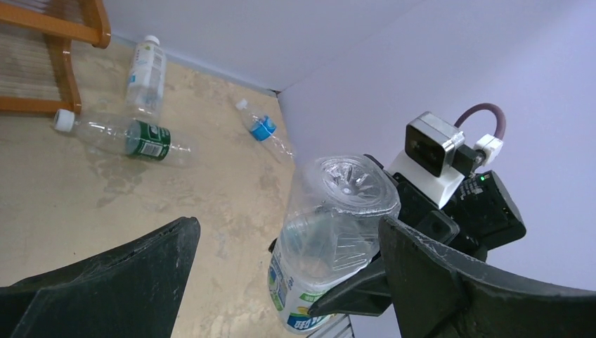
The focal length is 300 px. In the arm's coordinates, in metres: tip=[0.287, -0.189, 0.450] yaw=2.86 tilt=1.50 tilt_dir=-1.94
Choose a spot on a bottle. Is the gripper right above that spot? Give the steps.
Bottle: pixel (337, 232)
Going straight down, the gripper lands at: (21, 320)
Error right in the picture ≈ 0.044 m
Error up in the picture ≈ 0.009 m
Picture right, in the arm's axes = (cos(yaw), sin(yaw)) = (cos(2.86), sin(2.86)) = (-0.961, 0.278)
Picture up, in the arm's axes = (-sin(yaw), cos(yaw)) = (-0.278, -0.961)
Move = error right × picture right + error up × picture up = 0.044 × (-0.961, 0.278) + 0.009 × (-0.278, -0.961) = (-0.045, 0.004) m
New position = tip + move = (0.287, -0.189) + (-0.045, 0.004) = (0.242, -0.185) m
Distance to move = √((-0.045)² + 0.004²) = 0.045 m
Lined up (within 0.02 m)? 0.045 ≥ 0.02, so no
